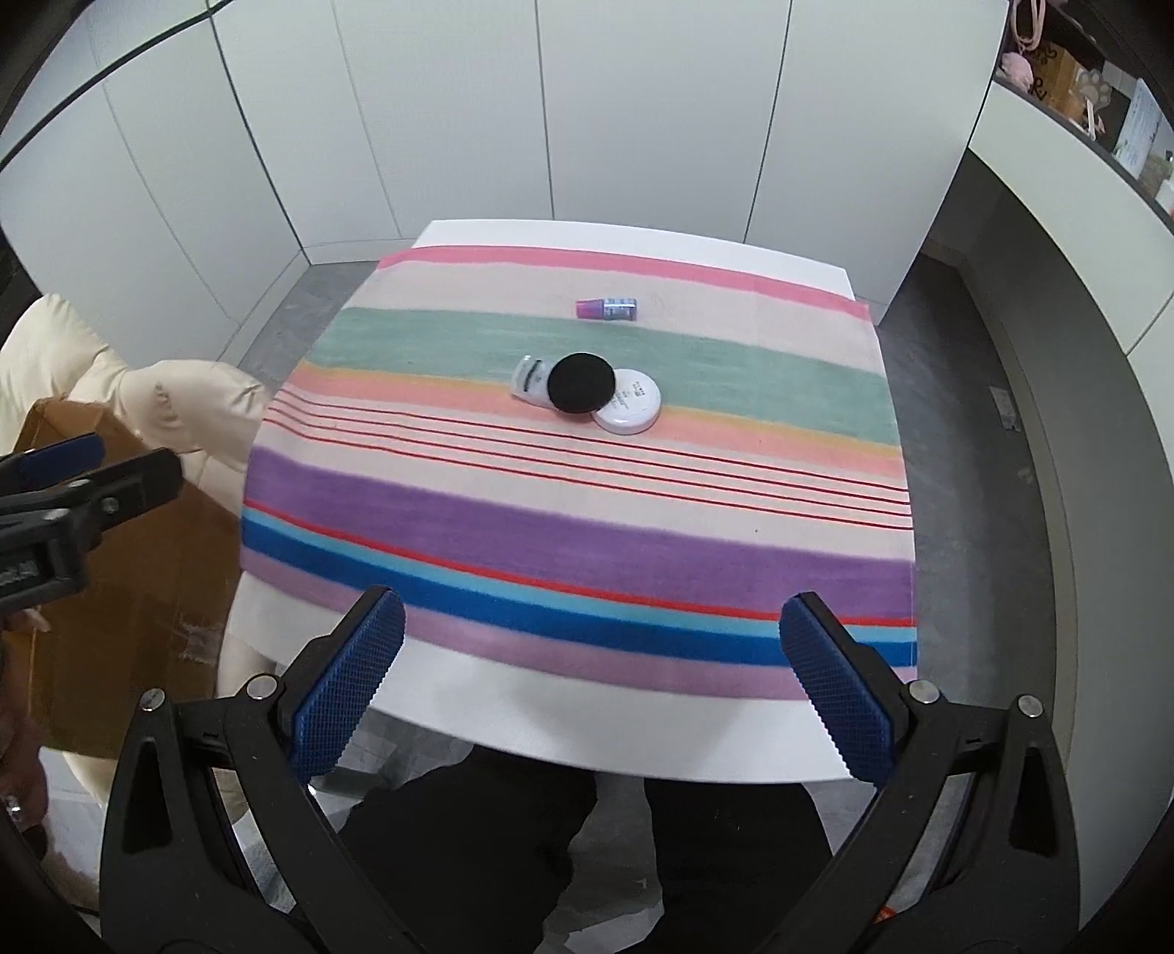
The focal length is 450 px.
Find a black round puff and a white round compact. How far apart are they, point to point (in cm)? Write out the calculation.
Black round puff: pixel (582, 381), depth ~ 35.0 cm
White round compact: pixel (630, 401), depth ~ 35.1 cm
Offset in the image plane ~ 4.0 cm
Depth offset = 35.1 - 35.0 = 0.1 cm
Total distance = sqrt(offset in the image plane**2 + depth offset**2) = sqrt(4.0**2 + 0.1**2) = 4.0 cm
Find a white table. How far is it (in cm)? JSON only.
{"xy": [587, 726], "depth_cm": 25.7}
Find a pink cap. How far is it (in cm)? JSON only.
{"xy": [587, 310], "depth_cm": 41.1}
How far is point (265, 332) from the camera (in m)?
1.101
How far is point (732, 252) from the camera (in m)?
0.472
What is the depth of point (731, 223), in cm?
91.5
